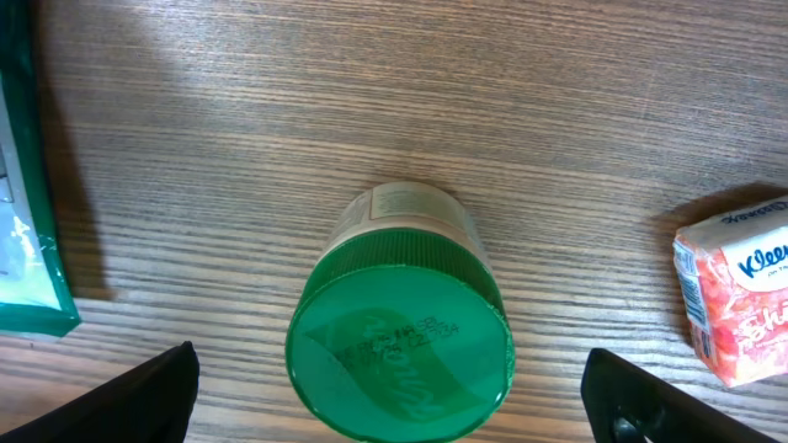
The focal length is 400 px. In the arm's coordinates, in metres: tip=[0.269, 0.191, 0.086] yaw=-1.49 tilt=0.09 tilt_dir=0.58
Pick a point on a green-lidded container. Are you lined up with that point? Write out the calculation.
Green-lidded container: at (400, 350)
Spot straight below the gripper: (391, 332)
Offset right in the picture ~ 0.003 m
Offset up in the picture ~ -0.005 m
Picture right, in the arm's axes = (cos(yaw), sin(yaw)) = (cos(-1.49), sin(-1.49)) = (0.081, -0.997)
Picture up, in the arm's axes = (-sin(yaw), cos(yaw)) = (0.997, 0.081)
Move = offset right * picture right + offset up * picture up = 0.003 * (0.081, -0.997) + (-0.005) * (0.997, 0.081) = (-0.005, -0.003) m
New position = tip + move = (0.269, 0.191) + (-0.005, -0.003) = (0.264, 0.188) m
Length of the move = sqrt((-0.005)**2 + (-0.003)**2) = 0.006 m
Lined up (within 0.02 m)? 0.006 < 0.02, so yes
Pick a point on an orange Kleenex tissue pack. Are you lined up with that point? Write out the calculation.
Orange Kleenex tissue pack: at (731, 247)
Spot straight below the gripper: (391, 332)
Offset right in the picture ~ 0.132 m
Offset up in the picture ~ 0.003 m
Picture right, in the arm's axes = (cos(yaw), sin(yaw)) = (cos(-1.49), sin(-1.49)) = (0.081, -0.997)
Picture up, in the arm's axes = (-sin(yaw), cos(yaw)) = (0.997, 0.081)
Move = offset right * picture right + offset up * picture up = 0.132 * (0.081, -0.997) + 0.003 * (0.997, 0.081) = (0.014, -0.131) m
New position = tip + move = (0.269, 0.191) + (0.014, -0.131) = (0.283, 0.060) m
Length of the move = sqrt(0.014**2 + (-0.131)**2) = 0.132 m
Lined up (within 0.02 m)? 0.132 >= 0.02, so no
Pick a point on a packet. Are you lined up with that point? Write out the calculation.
Packet: at (37, 303)
Spot straight below the gripper: (391, 332)
Offset right in the picture ~ -0.181 m
Offset up in the picture ~ -0.043 m (as if seen from straight overhead; perspective puts the point's pixel above the landing spot)
Picture right, in the arm's axes = (cos(yaw), sin(yaw)) = (cos(-1.49), sin(-1.49)) = (0.081, -0.997)
Picture up, in the arm's axes = (-sin(yaw), cos(yaw)) = (0.997, 0.081)
Move = offset right * picture right + offset up * picture up = -0.181 * (0.081, -0.997) + (-0.043) * (0.997, 0.081) = (-0.058, 0.177) m
New position = tip + move = (0.269, 0.191) + (-0.058, 0.177) = (0.211, 0.368) m
Length of the move = sqrt((-0.058)**2 + 0.177**2) = 0.186 m
Lined up (within 0.02 m)? 0.186 >= 0.02, so no
